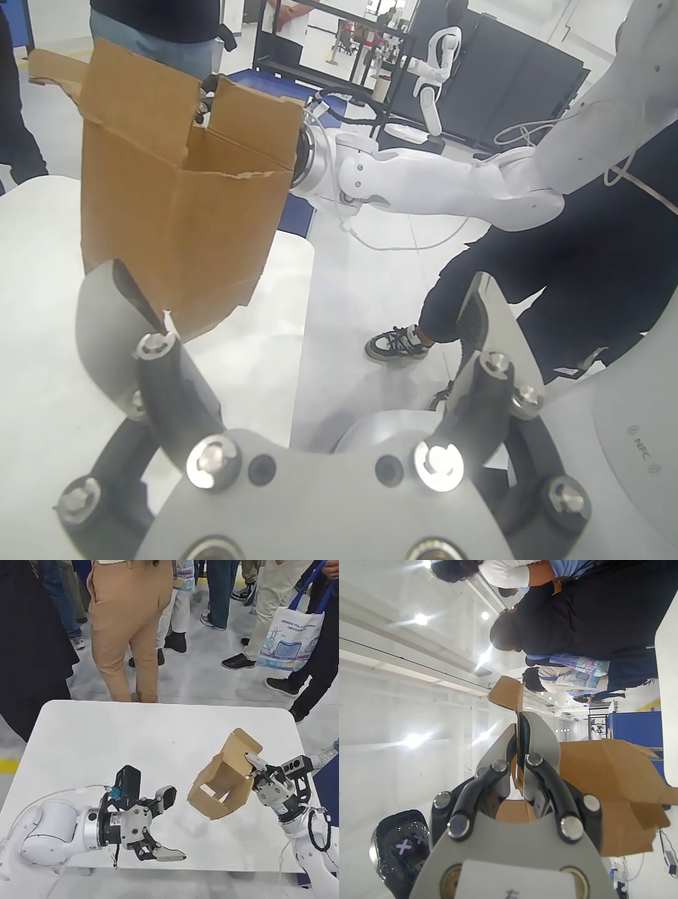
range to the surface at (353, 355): 1340 millimeters
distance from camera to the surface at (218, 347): 424 millimeters
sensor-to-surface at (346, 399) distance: 1188 millimeters
